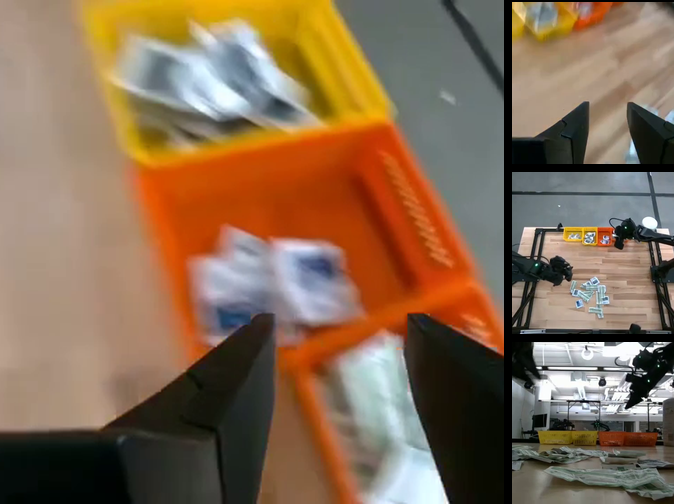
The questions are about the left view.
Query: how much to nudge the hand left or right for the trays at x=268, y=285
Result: The left/right gap between the gripper fingers and the trays at x=268, y=285 measures 1.1 inches to the left.
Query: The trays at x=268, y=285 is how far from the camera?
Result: The camera is separated from the trays at x=268, y=285 by 9.8 inches.
